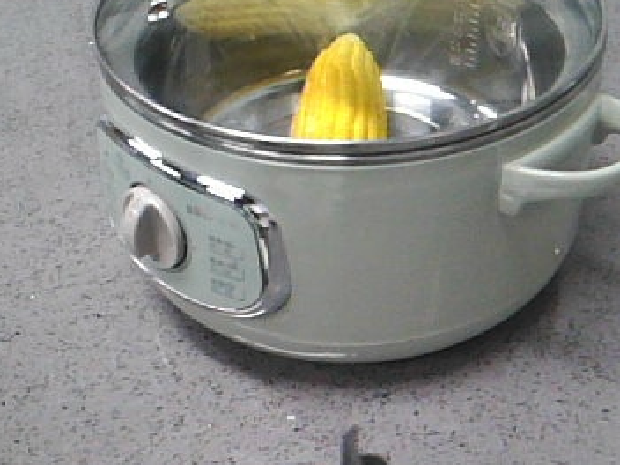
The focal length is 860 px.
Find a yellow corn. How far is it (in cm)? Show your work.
Pixel: (340, 92)
Endpoints: (303, 89), (381, 86)
Size in pixels = sqrt((381 - 303)^2 + (89 - 86)^2) = 78 px
True size: about 4.0 cm
Distance = focal length * true size / size in pixels = 860 * 4.0 / 78 = 44.1 cm
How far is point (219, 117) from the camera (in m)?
0.492
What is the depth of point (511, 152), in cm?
34.3
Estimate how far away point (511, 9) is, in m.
0.451
